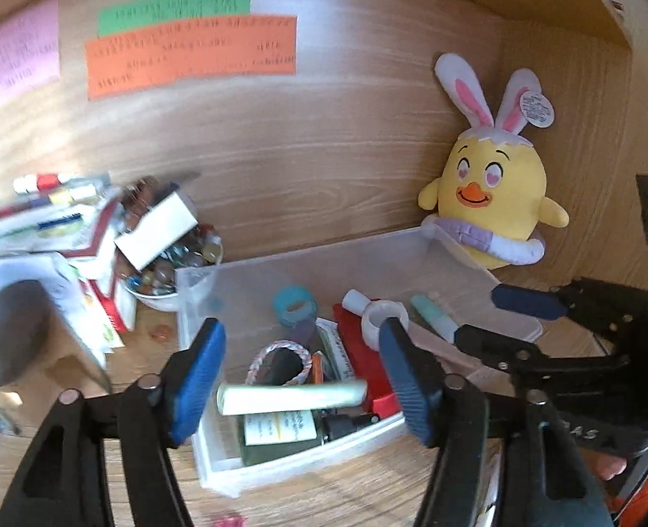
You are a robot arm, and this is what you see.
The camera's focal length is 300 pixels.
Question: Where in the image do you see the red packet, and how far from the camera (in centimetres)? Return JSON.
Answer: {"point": [358, 345], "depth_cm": 24}

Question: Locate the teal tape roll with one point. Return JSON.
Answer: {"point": [296, 304]}

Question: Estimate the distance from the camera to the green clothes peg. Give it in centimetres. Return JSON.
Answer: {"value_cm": null}

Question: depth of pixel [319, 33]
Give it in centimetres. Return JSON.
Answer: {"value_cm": 23}

